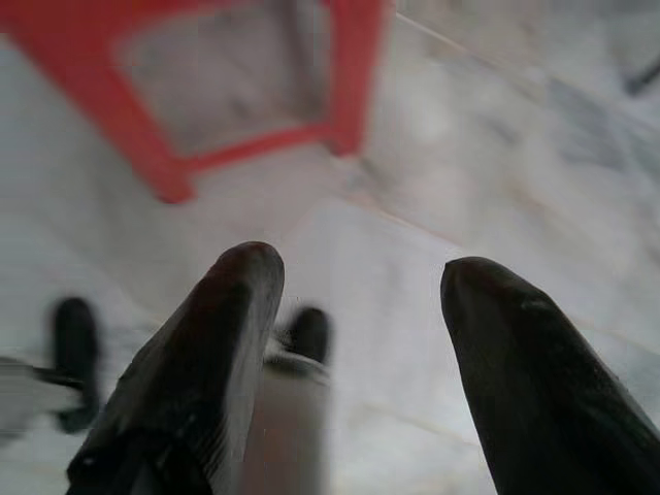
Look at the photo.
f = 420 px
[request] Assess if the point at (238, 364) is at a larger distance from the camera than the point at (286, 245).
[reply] No
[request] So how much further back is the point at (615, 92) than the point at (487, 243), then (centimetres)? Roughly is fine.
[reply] Close to 14 centimeters.
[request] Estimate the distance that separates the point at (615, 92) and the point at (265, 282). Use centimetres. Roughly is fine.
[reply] About 98 centimeters, straight-line.
